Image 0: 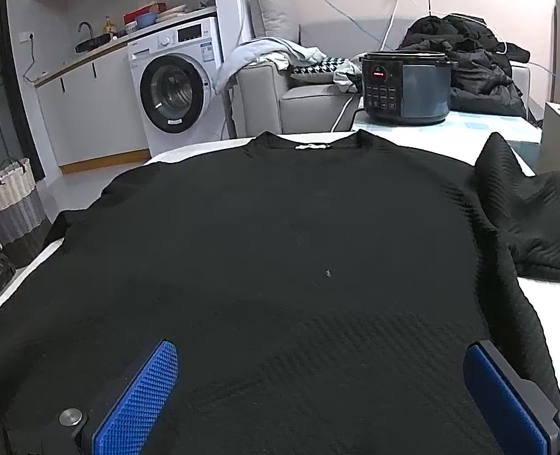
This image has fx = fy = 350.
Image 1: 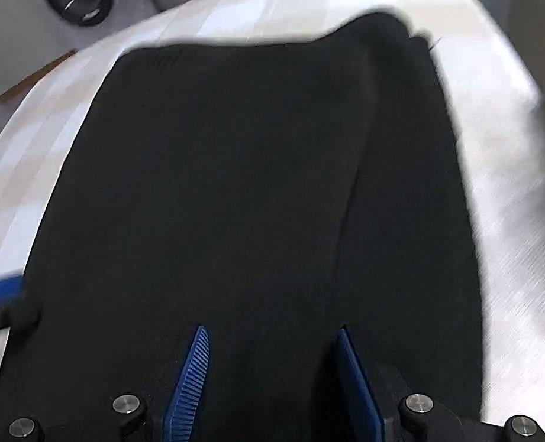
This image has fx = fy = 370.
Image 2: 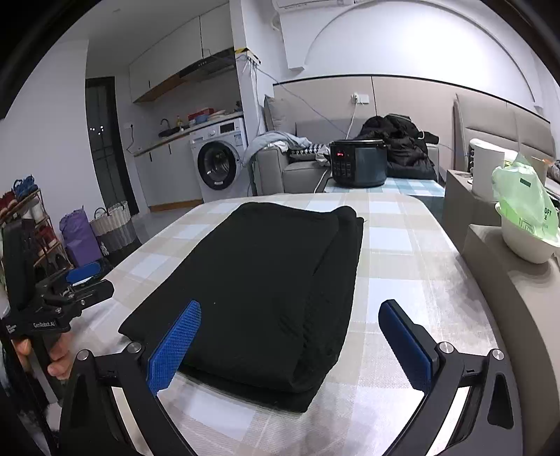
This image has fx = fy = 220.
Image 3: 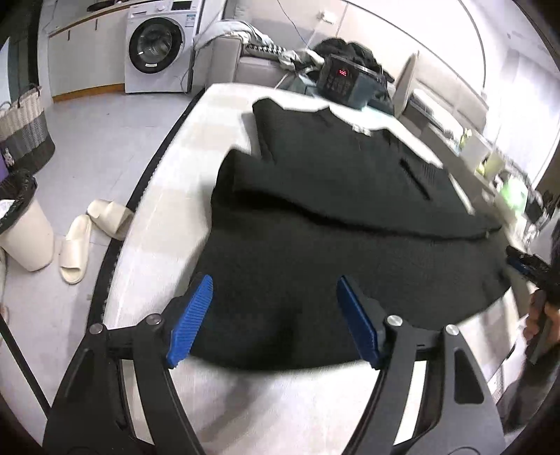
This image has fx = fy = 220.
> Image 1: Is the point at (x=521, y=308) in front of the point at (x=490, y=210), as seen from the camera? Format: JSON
{"estimate": true}
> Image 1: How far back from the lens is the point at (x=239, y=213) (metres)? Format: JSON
{"estimate_m": 0.183}
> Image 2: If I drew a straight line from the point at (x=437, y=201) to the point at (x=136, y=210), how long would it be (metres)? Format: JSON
{"estimate_m": 3.534}
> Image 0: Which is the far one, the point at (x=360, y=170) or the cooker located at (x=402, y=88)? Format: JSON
{"estimate": "cooker located at (x=402, y=88)"}
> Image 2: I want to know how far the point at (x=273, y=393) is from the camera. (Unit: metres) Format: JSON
{"estimate_m": 0.144}
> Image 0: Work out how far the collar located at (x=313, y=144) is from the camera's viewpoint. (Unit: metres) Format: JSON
{"estimate_m": 0.573}
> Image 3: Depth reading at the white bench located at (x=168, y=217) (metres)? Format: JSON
{"estimate_m": 0.182}
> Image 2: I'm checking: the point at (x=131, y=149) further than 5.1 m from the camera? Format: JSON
{"estimate": false}
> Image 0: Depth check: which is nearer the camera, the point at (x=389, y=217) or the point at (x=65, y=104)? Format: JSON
{"estimate": "point at (x=389, y=217)"}
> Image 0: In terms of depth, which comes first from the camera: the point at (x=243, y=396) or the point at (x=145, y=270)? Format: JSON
{"estimate": "point at (x=243, y=396)"}
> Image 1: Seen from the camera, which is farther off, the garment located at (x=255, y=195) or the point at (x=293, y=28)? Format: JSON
{"estimate": "point at (x=293, y=28)"}
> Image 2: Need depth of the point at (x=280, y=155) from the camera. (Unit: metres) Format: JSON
{"estimate_m": 1.675}
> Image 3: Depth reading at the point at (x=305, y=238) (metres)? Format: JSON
{"estimate_m": 0.186}
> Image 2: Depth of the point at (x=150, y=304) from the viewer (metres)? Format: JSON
{"estimate_m": 0.244}
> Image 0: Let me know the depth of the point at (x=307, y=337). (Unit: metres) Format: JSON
{"estimate_m": 0.227}
